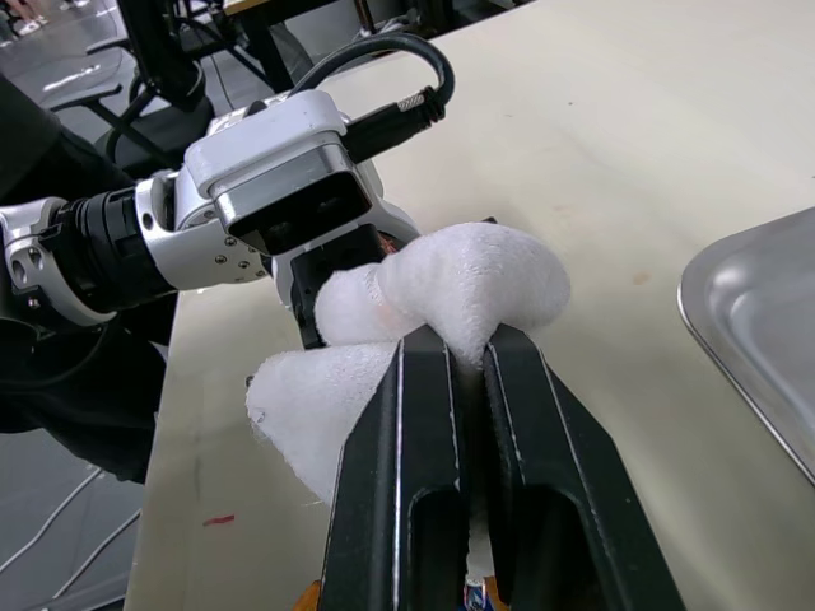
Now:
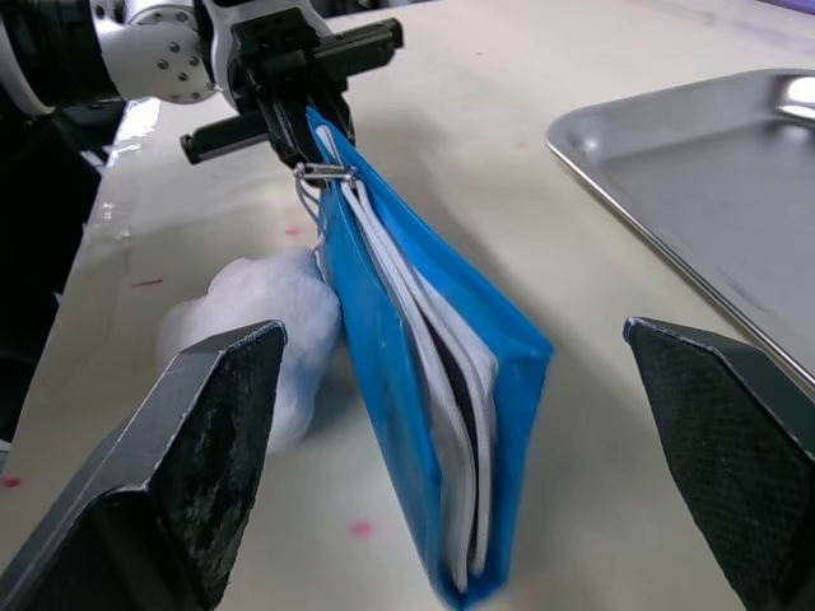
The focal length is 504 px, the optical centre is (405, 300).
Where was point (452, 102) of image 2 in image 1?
[549, 193]
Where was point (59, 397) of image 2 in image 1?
out of view
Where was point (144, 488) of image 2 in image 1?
on the gripper
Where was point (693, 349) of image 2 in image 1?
on the gripper
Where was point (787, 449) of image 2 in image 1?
on the gripper
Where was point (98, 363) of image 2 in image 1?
out of view
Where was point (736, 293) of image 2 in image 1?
out of view
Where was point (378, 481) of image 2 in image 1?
out of view
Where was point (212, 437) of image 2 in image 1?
on the gripper
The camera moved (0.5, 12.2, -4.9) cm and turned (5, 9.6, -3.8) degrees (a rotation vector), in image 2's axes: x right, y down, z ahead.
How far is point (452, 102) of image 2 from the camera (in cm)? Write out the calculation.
Match in image 1: (549, 193)
Lens distortion: small
Without the rotation = (549, 193) rotated by (-5, -9.6, 3.8) degrees = (465, 248)
Disparity in y = 248 - 102 = 146 px
Pixels from centre = 248 - 300 = -52 px
Depth = (focal length * move down - pixels from centre * move ahead) / disparity = (504 * 12.2 - (-52) * (-4.9)) / 146 = (6148.8 - 254.8) / 146 = 5894 / 146 = 40.4 cm
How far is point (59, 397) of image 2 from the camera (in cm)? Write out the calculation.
Match in image 1: out of view, so can't triangulate
Depth: about 21.8 cm
